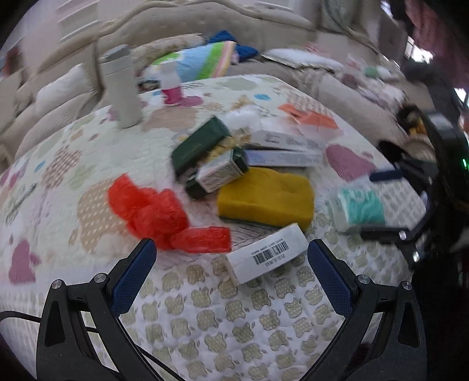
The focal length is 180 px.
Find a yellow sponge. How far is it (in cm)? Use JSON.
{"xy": [267, 200], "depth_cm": 17.2}
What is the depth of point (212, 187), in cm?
19.1
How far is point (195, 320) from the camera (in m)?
0.125
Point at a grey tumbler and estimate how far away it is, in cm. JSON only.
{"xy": [120, 88], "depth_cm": 24.3}
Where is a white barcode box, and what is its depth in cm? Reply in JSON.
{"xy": [267, 256], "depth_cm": 13.6}
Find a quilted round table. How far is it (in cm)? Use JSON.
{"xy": [205, 316], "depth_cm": 12.8}
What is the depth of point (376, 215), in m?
0.161
